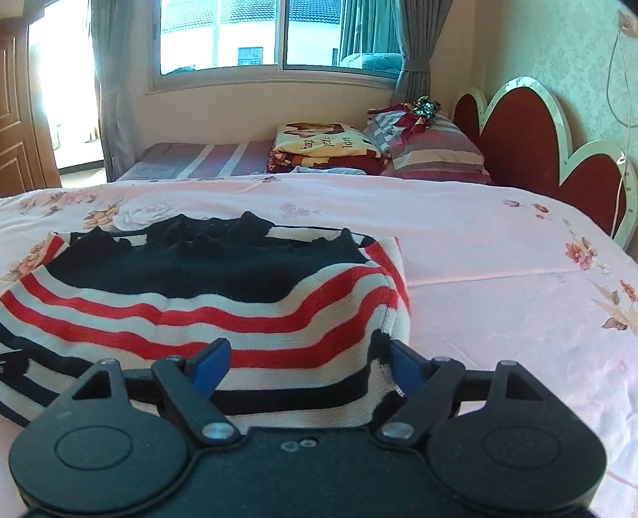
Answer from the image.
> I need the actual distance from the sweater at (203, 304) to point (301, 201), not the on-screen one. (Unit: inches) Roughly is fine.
9 in
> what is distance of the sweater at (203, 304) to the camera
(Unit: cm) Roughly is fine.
23 cm
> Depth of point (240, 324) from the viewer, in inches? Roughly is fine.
9 in
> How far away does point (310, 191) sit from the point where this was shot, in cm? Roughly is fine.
46 cm
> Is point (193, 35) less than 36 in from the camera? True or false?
false
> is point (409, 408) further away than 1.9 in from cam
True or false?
true
